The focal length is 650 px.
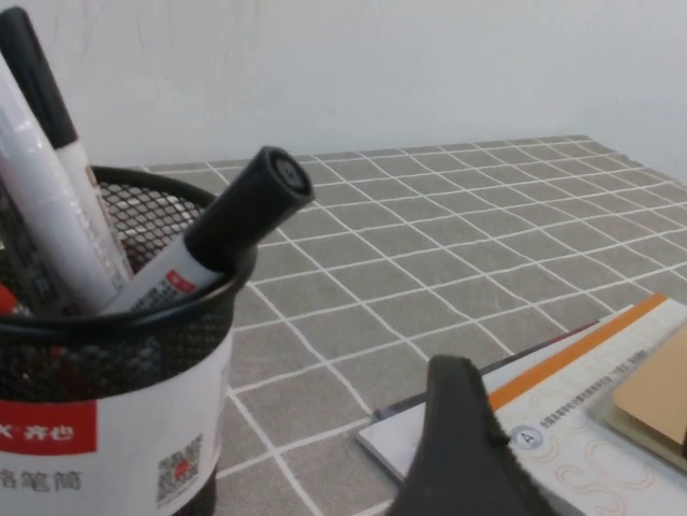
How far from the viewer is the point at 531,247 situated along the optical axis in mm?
452

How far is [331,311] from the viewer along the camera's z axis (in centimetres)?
34.6

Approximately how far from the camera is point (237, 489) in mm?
234

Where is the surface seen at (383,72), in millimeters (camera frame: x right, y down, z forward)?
(41, -168, 563)

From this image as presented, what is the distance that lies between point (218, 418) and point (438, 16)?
468 millimetres

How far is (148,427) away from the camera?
6.48 inches

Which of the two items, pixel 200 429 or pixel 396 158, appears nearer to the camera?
pixel 200 429

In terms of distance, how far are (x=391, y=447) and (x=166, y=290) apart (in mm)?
130

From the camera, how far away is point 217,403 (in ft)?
0.621

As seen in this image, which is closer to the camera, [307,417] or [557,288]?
[307,417]

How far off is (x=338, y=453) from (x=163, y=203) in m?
0.118

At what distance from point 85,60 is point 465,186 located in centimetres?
30.2

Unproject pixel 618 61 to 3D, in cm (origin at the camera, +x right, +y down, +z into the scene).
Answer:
(31.0, -22.6, 72.2)

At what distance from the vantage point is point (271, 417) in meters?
0.268

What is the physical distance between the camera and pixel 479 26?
0.594 m

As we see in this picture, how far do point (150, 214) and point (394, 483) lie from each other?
0.527ft

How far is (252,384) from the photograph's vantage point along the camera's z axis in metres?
0.285

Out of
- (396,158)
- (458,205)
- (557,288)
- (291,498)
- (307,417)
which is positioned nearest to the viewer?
(291,498)

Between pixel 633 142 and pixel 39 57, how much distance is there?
0.789 metres

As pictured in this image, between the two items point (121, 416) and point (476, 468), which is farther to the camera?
point (121, 416)

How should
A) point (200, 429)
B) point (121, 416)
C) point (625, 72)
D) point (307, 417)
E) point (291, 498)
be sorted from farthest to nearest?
point (625, 72)
point (307, 417)
point (291, 498)
point (200, 429)
point (121, 416)

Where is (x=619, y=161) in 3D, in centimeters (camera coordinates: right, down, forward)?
(29.0, -10.8, 67.2)

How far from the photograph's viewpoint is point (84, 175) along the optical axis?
190mm
